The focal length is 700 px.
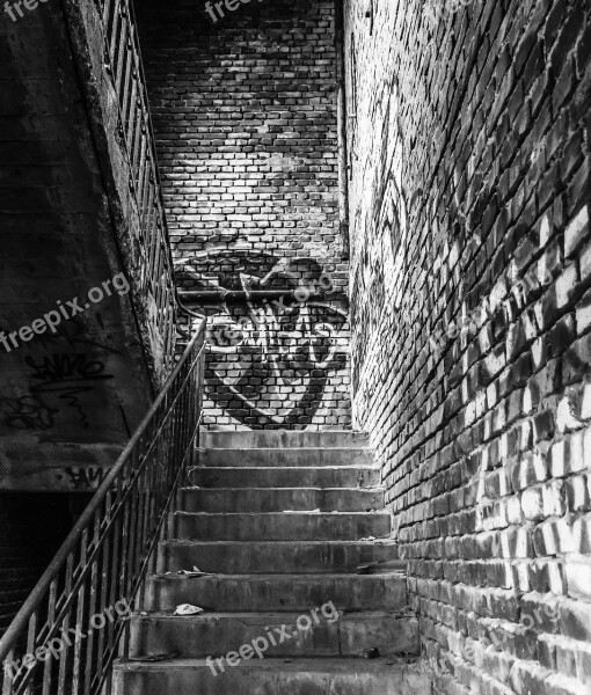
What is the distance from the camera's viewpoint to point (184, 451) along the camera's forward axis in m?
4.86

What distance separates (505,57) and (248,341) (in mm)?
6065

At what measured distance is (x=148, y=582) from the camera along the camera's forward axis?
12.4 feet

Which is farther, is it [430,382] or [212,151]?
[212,151]

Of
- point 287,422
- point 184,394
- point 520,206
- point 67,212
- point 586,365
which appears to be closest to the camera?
point 586,365

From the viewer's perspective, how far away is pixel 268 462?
17.2 ft

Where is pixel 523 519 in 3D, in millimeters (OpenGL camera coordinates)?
(623, -471, -1925)

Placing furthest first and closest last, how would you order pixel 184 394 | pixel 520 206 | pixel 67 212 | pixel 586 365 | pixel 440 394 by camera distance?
1. pixel 184 394
2. pixel 67 212
3. pixel 440 394
4. pixel 520 206
5. pixel 586 365

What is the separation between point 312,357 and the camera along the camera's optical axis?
7969 millimetres

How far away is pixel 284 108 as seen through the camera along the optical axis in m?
8.66

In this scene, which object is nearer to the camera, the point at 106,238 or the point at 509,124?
the point at 509,124

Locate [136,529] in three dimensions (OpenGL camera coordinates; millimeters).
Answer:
(-805, -922, -3553)

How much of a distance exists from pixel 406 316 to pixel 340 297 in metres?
4.27

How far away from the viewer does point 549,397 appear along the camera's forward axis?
174 centimetres

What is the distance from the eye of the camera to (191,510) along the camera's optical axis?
4.63 meters

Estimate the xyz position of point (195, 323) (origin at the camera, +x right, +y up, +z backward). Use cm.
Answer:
(-113, 27, -796)

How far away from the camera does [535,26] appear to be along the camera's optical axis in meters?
1.82

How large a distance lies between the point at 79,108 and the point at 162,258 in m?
1.84

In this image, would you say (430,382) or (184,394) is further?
(184,394)

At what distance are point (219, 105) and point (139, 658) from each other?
6909 mm

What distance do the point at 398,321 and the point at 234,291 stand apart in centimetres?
416

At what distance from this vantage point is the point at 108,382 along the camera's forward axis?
15.7ft

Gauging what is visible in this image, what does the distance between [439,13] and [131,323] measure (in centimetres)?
250
